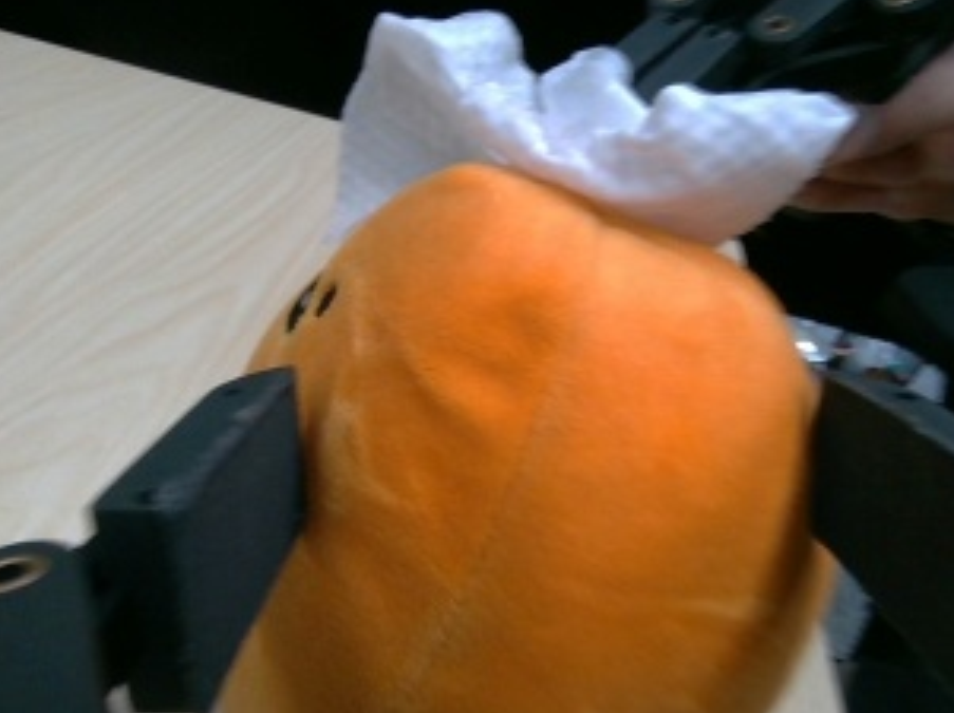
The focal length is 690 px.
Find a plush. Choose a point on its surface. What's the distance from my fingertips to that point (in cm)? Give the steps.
Where the fingertips would meet: at (552, 407), depth: about 11.4 cm
Plush: at (553, 584), depth: about 7.8 cm
Ahead = object depth - fingertip depth = 7.8 - 11.4 = -3.6 cm
Right of the fingertips: about -0.3 cm
Down from the fingertips: about 1.8 cm
Total distance = sqrt(ahead^2 + right^2 + down^2) = sqrt((-3.6)^2 + (-0.3)^2 + 1.8^2) = 4.0 cm
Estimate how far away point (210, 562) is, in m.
0.068
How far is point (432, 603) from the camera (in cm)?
8.0
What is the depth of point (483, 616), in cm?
7.8
